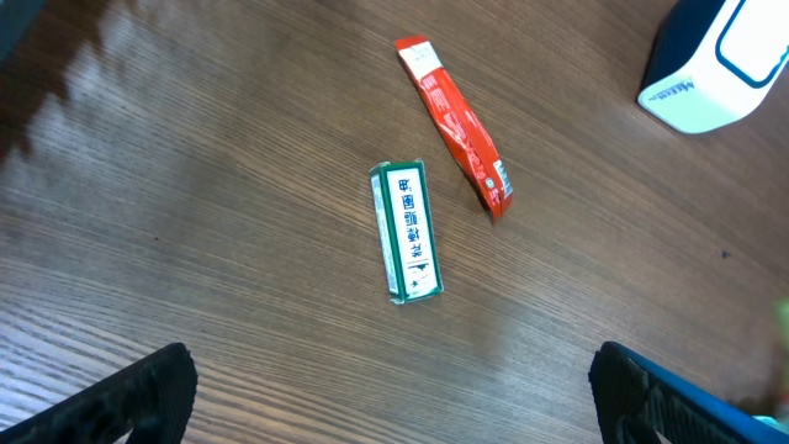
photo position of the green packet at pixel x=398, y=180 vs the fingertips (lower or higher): higher
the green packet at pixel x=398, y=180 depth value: 27 cm
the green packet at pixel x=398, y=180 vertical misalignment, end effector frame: 2 cm down
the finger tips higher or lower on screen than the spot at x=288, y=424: higher
